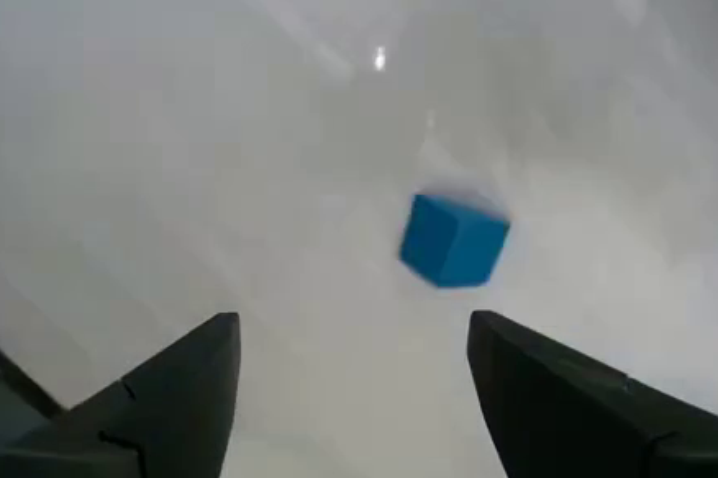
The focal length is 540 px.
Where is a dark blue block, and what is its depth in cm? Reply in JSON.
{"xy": [456, 234], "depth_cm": 21.0}
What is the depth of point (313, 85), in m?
0.223
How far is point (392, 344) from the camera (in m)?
0.261
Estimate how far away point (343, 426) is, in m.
0.289
